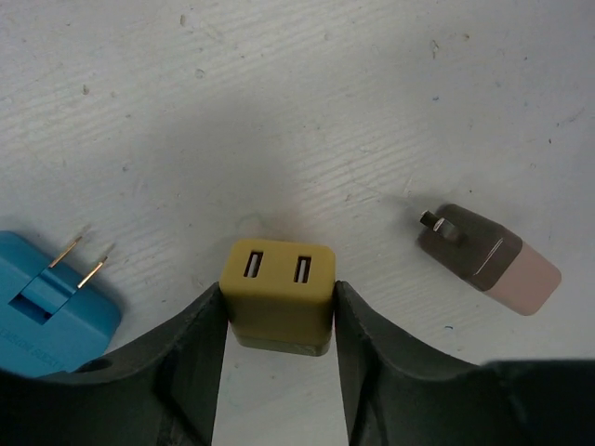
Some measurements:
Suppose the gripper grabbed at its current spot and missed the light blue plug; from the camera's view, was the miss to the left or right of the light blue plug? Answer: right
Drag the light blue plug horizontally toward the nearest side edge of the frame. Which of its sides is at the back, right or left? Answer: right
